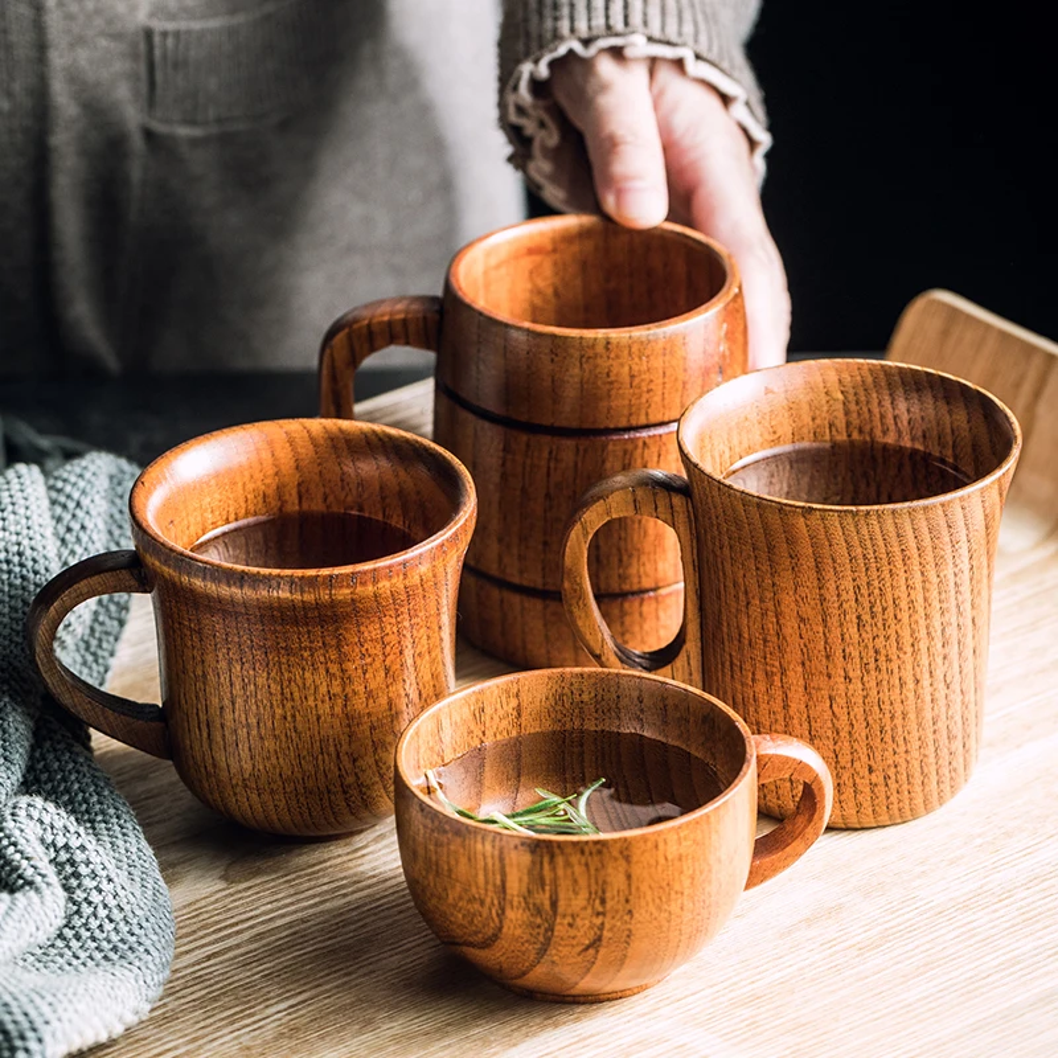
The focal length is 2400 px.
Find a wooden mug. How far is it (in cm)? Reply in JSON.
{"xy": [829, 570], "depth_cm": 59.9}
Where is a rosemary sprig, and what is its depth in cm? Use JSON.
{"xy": [532, 813], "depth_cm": 58.7}
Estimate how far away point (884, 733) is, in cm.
62.2
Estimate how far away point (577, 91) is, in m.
0.83
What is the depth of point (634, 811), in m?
0.59
